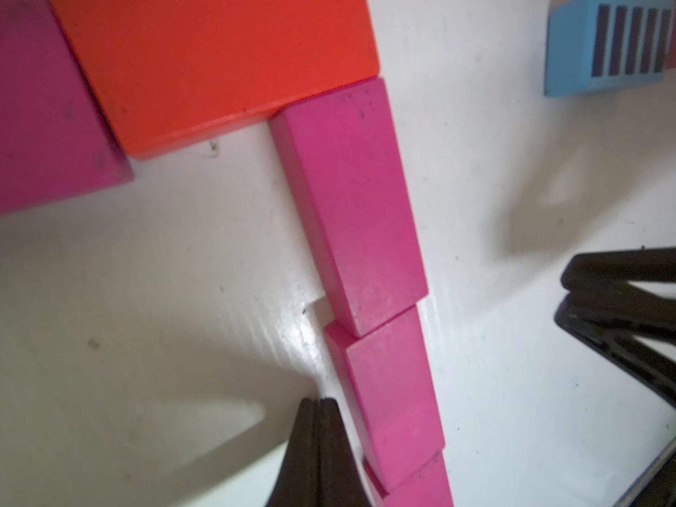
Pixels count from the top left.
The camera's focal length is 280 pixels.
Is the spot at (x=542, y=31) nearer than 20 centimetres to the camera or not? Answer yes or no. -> Yes
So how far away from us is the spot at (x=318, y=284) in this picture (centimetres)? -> 8.8 centimetres
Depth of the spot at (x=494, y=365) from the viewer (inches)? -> 5.4 inches
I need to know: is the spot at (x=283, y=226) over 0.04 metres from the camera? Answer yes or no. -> Yes
